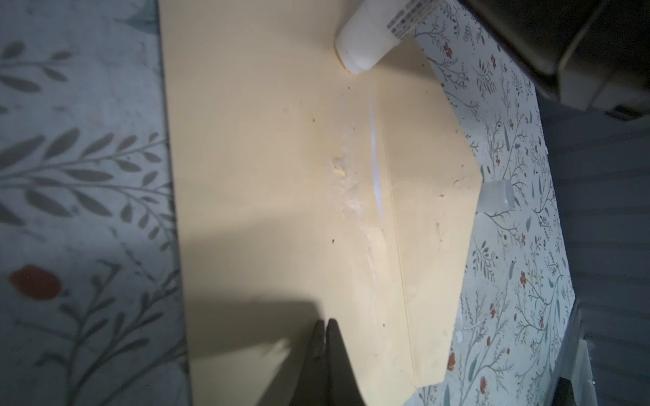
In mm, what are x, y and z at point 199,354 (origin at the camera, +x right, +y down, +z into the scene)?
(-40, 45, 73)

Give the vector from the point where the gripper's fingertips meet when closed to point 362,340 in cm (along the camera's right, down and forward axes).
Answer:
(1.9, 1.2, 1.7)

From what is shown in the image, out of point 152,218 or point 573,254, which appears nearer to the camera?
point 152,218

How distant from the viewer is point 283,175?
0.304 ft

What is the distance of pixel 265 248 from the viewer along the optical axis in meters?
0.087

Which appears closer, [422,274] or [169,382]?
[169,382]

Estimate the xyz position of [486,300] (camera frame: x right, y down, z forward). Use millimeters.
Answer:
(143, 81, 202)

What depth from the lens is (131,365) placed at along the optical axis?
6.3 centimetres

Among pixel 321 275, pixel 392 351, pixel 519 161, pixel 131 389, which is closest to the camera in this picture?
pixel 131 389

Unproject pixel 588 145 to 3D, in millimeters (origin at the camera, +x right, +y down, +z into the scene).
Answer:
(462, -95, 399)

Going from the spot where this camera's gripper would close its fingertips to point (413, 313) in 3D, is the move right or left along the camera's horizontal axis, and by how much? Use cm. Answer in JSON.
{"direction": "right", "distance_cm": 5.3}

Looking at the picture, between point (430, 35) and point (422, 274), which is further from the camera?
point (430, 35)

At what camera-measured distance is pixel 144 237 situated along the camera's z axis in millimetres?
68

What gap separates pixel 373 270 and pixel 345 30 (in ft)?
0.371

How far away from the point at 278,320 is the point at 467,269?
0.542ft

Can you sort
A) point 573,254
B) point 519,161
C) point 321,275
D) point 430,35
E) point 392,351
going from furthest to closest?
point 573,254 → point 519,161 → point 430,35 → point 392,351 → point 321,275

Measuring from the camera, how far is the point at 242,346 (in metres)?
0.080

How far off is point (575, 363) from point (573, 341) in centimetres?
3.1

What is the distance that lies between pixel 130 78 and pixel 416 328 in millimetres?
168

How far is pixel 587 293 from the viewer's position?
1.403ft

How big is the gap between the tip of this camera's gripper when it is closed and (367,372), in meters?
0.039

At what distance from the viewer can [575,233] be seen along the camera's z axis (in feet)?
1.394

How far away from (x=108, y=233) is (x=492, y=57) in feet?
1.275

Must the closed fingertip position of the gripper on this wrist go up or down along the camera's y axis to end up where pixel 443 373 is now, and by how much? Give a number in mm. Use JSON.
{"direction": "down", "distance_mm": 54}

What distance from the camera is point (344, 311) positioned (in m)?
0.106

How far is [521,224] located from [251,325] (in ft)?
1.103

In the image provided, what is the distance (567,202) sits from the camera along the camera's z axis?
0.427m
